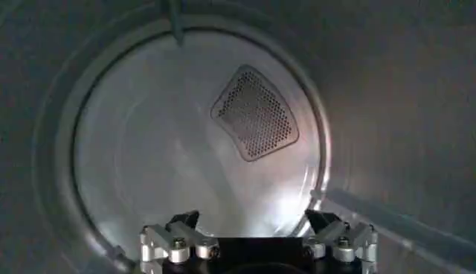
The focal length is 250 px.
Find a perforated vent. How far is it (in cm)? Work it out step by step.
Location: (255, 112)
Edge pixels: (228, 83), (279, 148)
Span in the image = sqrt((279 - 228)^2 + (148 - 83)^2) = 83 px
Physical span ≈ 20.7 cm
Distance = focal length * physical span / span in the image = 250 * 20.7 / 83 = 62.3 cm
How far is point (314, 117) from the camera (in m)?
0.609
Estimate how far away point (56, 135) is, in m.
0.516
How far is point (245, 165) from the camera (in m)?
0.633
